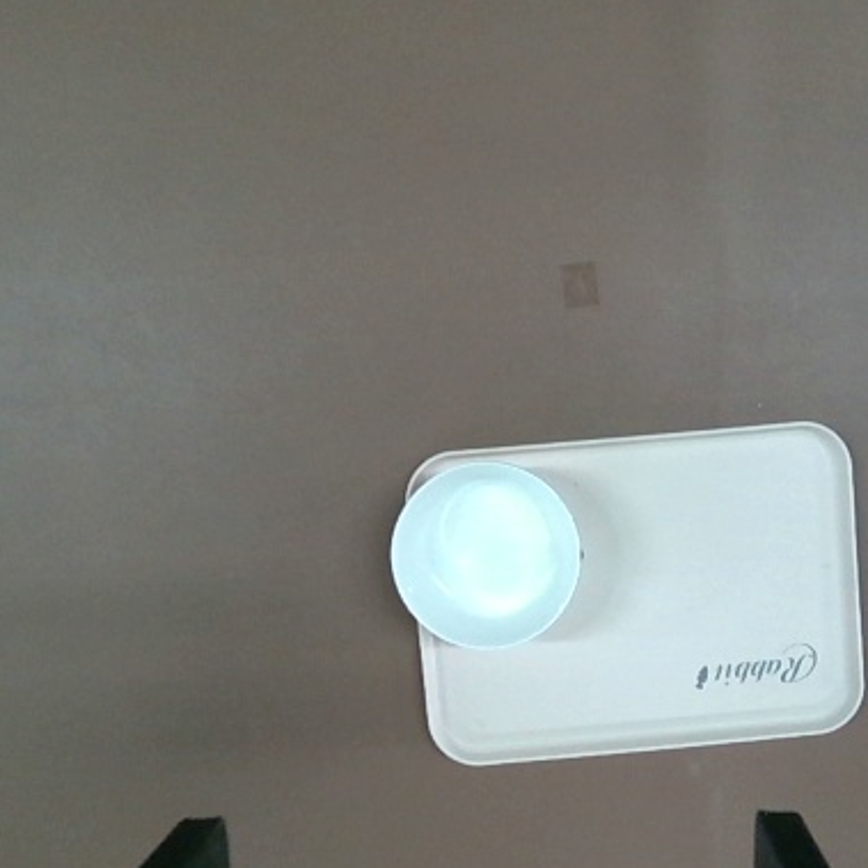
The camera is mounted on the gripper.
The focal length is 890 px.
- true width of the white bowl at column 484, row 550: 121 mm
- depth at the tray at column 727, row 626: 620 mm
